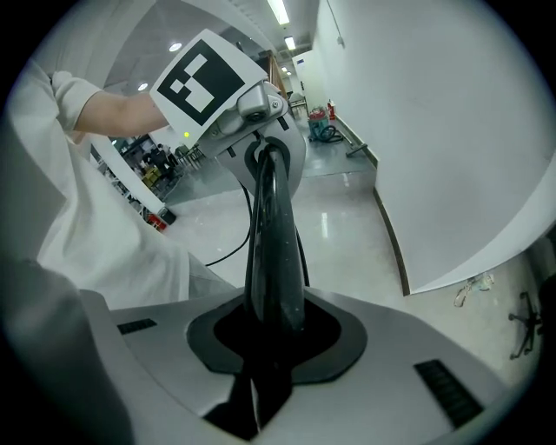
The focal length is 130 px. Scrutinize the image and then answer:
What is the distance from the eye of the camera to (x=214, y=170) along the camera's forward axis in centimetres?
241.7

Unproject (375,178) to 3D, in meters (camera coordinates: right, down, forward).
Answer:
(0.955, -0.416, 1.124)

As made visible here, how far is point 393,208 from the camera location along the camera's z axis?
83.8 cm

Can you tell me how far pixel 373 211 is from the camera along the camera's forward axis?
1124 millimetres

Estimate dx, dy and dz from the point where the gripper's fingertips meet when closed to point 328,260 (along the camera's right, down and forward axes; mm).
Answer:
(393, 272, 892)

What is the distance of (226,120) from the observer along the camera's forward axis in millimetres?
112

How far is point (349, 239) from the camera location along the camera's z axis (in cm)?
104.5

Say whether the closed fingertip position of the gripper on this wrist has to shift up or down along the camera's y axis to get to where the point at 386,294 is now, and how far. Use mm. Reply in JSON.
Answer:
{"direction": "down", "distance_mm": 458}

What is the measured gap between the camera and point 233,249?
1355 mm

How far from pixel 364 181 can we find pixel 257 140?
1.396 metres

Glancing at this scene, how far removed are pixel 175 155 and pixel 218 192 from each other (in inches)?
169.41

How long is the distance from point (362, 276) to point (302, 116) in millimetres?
4375

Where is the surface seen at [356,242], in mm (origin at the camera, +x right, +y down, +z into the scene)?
(634, 193, 1004)

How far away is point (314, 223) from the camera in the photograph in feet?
4.115

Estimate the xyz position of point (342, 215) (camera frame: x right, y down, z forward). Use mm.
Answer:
(606, -47, 1216)

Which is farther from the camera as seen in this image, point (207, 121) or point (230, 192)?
point (230, 192)

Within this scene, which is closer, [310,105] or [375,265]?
[375,265]

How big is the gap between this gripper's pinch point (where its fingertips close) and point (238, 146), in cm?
14.4

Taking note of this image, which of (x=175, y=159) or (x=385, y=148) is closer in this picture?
(x=385, y=148)

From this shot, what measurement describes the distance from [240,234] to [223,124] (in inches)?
56.77

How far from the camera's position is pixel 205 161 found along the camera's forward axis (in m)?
3.333

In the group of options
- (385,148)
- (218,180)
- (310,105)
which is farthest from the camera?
(310,105)

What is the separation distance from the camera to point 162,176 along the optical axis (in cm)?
295.8

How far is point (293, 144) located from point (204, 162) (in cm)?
403.8

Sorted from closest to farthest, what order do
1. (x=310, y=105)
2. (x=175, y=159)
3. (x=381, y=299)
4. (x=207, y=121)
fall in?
(x=207, y=121), (x=381, y=299), (x=310, y=105), (x=175, y=159)

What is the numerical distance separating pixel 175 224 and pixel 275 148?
2.886m

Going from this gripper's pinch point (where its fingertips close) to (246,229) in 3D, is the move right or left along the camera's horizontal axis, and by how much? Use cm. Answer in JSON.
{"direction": "left", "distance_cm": 39.1}
